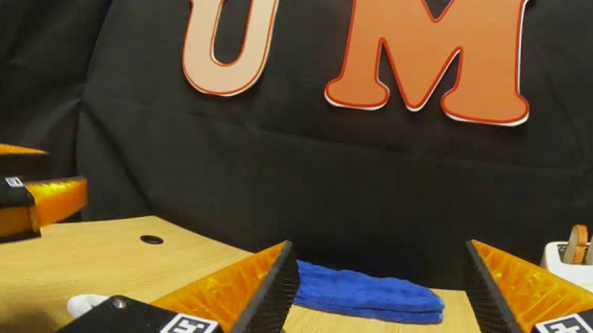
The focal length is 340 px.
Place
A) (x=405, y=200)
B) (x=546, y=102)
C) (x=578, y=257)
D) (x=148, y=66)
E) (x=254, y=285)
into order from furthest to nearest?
(x=148, y=66), (x=405, y=200), (x=546, y=102), (x=578, y=257), (x=254, y=285)

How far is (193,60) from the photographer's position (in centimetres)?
75.0

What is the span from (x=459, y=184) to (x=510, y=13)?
1.153 ft

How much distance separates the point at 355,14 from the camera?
0.56 metres

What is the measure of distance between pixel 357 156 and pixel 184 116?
0.44 metres

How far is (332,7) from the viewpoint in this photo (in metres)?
0.58

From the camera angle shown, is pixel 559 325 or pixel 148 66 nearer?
pixel 559 325

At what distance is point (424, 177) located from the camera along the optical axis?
0.54m

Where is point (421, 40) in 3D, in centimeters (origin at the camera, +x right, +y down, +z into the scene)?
(20.8, -24.2, 50.4)

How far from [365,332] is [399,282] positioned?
159mm

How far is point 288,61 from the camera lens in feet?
2.08

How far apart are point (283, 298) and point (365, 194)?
1.576 feet

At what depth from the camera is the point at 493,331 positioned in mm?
90

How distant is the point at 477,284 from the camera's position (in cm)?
11.6

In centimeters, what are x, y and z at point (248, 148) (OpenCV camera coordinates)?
(-10.0, -3.9, 69.9)

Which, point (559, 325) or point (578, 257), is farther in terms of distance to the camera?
point (578, 257)

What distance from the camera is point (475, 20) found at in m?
0.46

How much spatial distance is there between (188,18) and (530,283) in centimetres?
90.4

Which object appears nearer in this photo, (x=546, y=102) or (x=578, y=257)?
(x=578, y=257)

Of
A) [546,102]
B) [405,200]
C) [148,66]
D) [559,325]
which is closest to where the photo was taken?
[559,325]

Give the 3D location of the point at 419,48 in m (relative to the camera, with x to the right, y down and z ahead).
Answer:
(0.204, -0.224, 0.507)

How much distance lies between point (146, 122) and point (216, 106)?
25.0 cm

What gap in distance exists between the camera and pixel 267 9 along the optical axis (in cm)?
65.0
